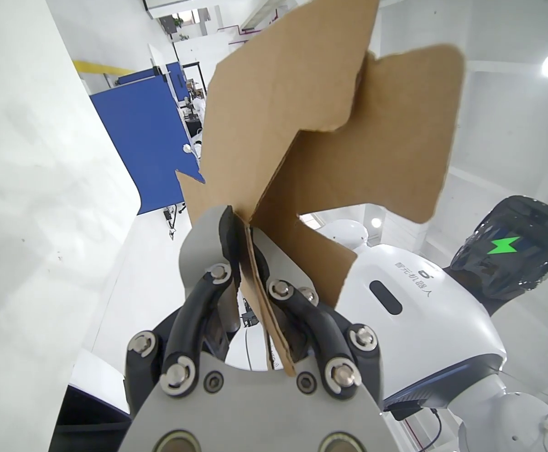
Q: Estimate the true distance between the point at [486, 71] and the point at [79, 219].
A: roughly 15 feet
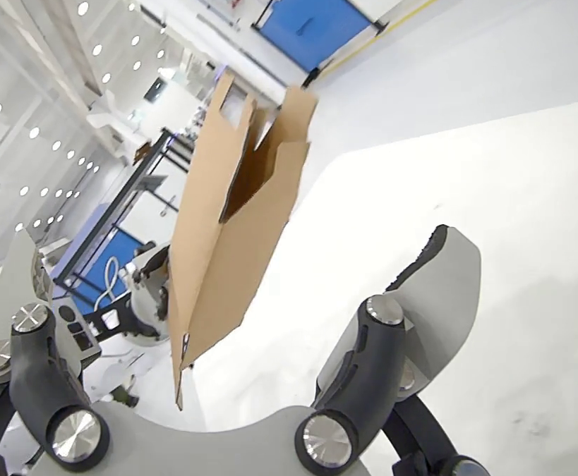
Q: Estimate the true distance between the point at [89, 93] and the point at [106, 180].
A: roughly 5 feet
